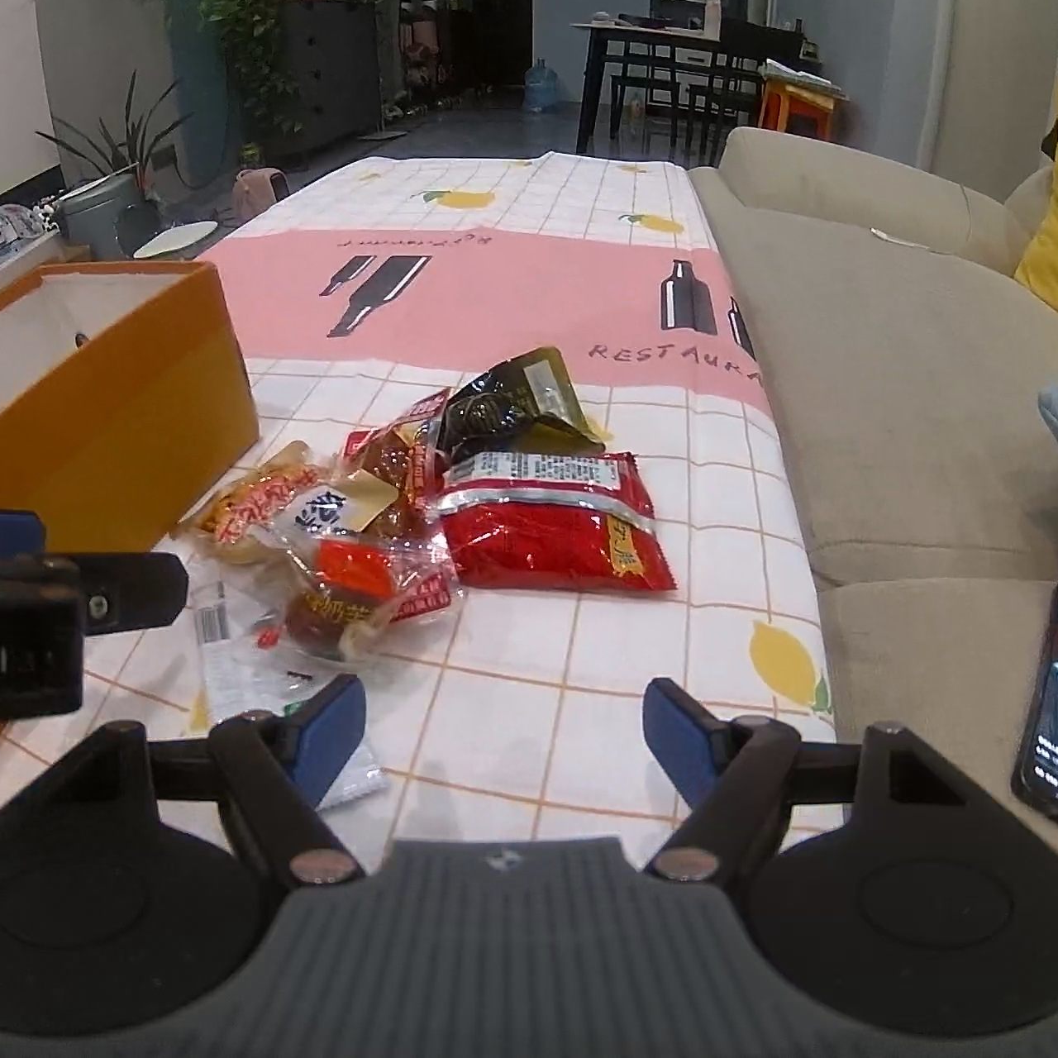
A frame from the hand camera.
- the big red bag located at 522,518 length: 0.100 meters.
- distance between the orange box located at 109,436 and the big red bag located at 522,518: 0.197 meters.
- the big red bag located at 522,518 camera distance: 0.268 meters.
